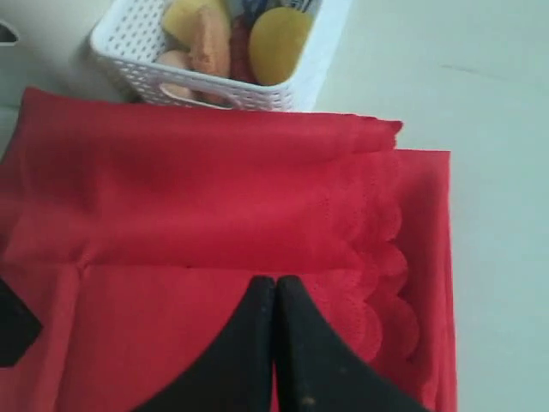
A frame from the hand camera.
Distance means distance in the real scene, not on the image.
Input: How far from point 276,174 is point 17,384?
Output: about 20.7 centimetres
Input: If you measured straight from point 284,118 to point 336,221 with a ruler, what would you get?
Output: about 7.9 centimetres
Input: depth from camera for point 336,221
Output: about 28.9 centimetres
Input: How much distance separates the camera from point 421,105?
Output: about 34.0 centimetres
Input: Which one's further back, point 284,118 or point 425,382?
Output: point 284,118
